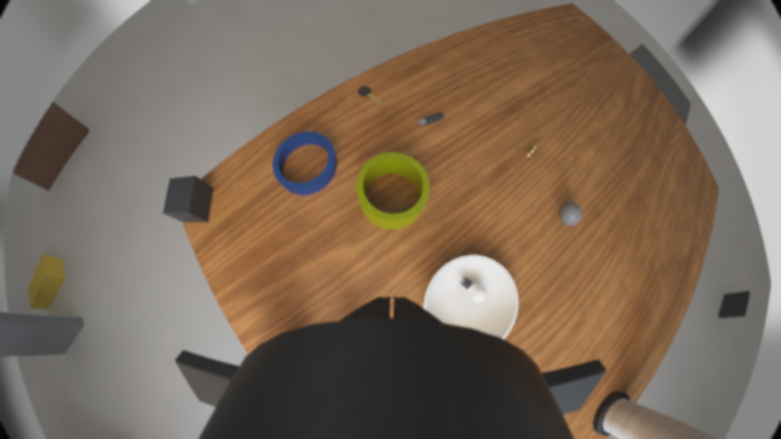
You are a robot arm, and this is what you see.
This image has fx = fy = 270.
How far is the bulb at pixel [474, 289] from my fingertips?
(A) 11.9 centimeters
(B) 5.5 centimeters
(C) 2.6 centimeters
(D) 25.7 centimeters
D

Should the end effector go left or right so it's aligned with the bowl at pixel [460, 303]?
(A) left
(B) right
B

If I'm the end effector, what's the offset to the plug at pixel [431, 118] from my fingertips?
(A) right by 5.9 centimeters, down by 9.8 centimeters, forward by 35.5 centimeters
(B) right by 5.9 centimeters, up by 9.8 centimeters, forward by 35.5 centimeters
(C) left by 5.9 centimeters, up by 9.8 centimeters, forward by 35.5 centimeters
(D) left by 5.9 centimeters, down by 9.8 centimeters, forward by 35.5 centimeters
B

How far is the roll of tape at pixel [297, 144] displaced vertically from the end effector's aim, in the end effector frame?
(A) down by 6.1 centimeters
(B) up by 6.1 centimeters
B

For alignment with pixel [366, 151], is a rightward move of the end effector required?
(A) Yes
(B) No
B

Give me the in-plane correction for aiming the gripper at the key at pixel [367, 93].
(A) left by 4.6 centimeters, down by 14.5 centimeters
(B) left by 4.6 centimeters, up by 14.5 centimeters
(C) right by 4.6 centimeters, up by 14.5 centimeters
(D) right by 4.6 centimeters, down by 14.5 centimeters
B

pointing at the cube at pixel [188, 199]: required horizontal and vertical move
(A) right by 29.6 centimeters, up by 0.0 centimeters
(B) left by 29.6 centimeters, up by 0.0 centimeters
B

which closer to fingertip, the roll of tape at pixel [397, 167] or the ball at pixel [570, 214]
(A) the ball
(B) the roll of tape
B

